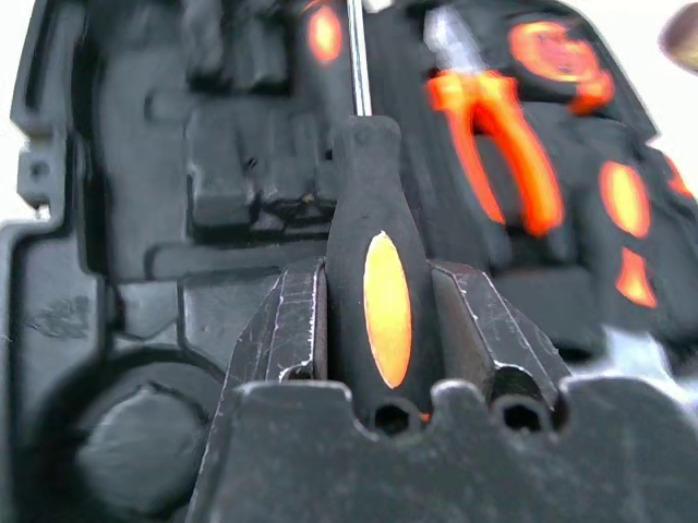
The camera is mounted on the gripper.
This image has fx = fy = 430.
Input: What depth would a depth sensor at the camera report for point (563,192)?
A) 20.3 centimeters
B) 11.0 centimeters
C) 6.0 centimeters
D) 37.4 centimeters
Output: A
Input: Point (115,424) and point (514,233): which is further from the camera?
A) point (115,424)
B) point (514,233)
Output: B
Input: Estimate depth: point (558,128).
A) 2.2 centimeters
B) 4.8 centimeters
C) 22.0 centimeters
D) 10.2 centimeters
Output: C
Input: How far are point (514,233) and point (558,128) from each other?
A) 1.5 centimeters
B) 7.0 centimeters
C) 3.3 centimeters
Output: B
